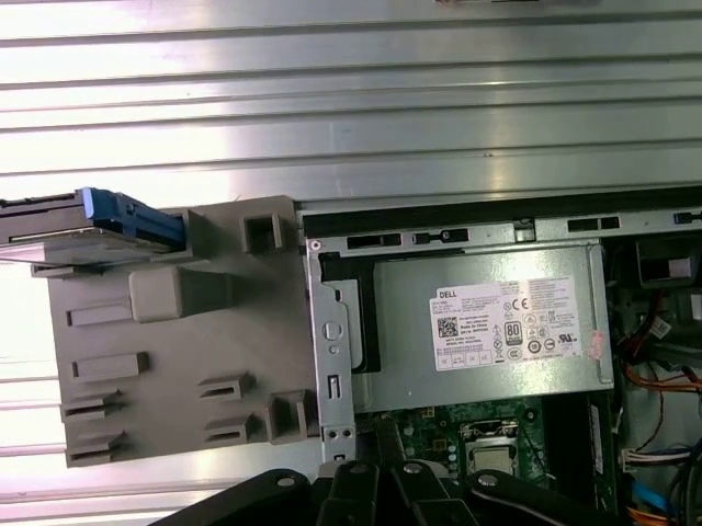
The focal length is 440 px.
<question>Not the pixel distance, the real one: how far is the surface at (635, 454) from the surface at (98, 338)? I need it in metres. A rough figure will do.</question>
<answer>0.45m</answer>
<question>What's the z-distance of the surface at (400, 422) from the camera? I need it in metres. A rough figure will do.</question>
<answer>0.36m</answer>
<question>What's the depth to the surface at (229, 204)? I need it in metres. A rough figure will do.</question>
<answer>0.38m</answer>
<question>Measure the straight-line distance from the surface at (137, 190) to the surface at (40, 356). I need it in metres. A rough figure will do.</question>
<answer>0.17m</answer>
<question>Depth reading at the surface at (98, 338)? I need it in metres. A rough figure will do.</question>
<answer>0.37m</answer>
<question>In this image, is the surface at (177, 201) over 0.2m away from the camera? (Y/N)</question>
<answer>Y</answer>
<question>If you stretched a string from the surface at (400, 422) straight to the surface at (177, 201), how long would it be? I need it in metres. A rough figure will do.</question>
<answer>0.27m</answer>
